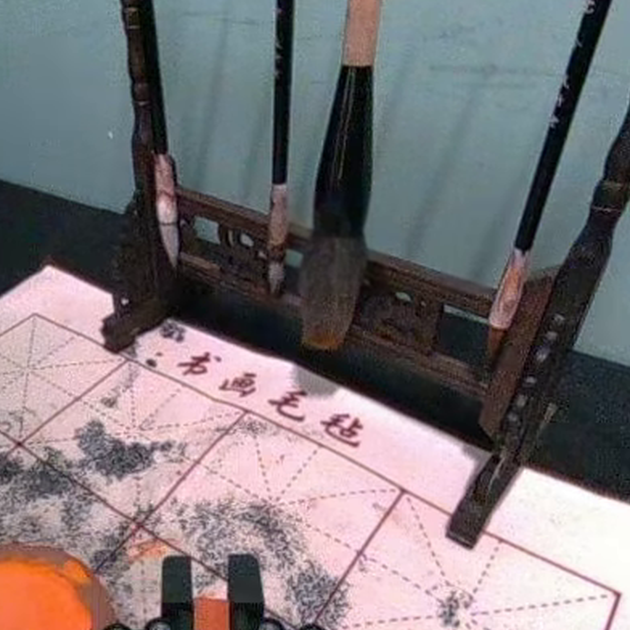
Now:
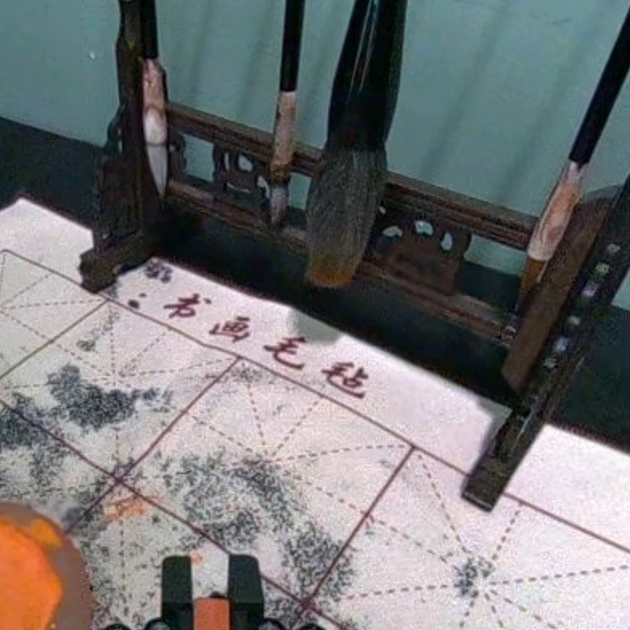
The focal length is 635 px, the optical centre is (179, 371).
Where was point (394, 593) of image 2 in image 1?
[384, 623]
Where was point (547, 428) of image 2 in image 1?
[524, 471]
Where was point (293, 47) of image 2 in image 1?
[281, 149]
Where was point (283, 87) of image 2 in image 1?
[275, 180]
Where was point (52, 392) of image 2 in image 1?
[79, 446]
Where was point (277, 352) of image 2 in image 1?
[280, 406]
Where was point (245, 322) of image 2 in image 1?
[251, 378]
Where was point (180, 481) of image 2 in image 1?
[194, 525]
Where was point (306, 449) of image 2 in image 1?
[306, 494]
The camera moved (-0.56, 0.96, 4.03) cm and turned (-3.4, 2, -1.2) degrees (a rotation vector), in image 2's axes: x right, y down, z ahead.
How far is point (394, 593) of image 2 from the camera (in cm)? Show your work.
Match in image 1: (384, 623)
Lens distortion: small
With the camera's turn undone = (384, 623) rotated by (3.4, -2, 1.2) degrees = (351, 582)
Parallax in x = 351 - 394 = -43 px
Pixels from centre = 351 - 179 = 172 px
Depth = (focal length × move right - pixels from centre × move ahead) / parallax = (635 × (-0.56) - 172 × 4.03) / (-43) = (-355.6 - 693.16) / (-43) = -1048.76 / (-43) = 24.4 cm
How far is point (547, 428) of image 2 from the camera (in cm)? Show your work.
Match in image 1: (524, 471)
Lens distortion: small
With the camera's turn undone = (524, 471) rotated by (3.4, -2, 1.2) degrees = (492, 438)
Parallax in x = 492 - 547 = -55 px
Pixels from centre = 492 - 179 = 313 px
Depth = (focal length × move right - pixels from centre × move ahead) / parallax = (635 × (-0.56) - 313 × 4.03) / (-55) = (-355.6 - 1261.39) / (-55) = -1616.99 / (-55) = 29.4 cm
